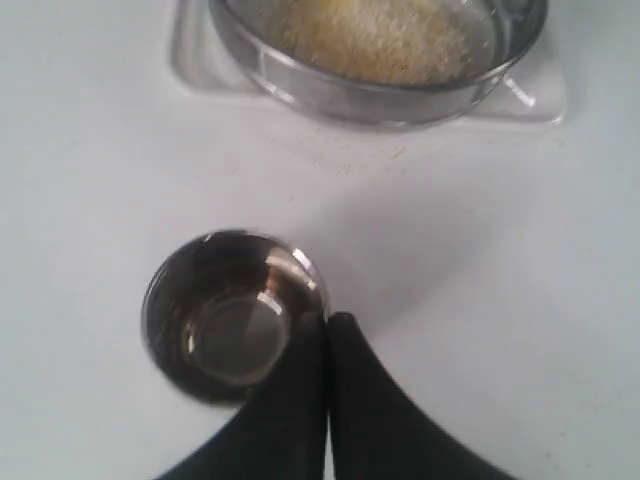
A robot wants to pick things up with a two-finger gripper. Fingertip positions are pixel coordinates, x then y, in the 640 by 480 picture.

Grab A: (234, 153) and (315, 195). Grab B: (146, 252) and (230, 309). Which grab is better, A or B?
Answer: B

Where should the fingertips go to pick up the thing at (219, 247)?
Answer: [[162, 236], [237, 313]]

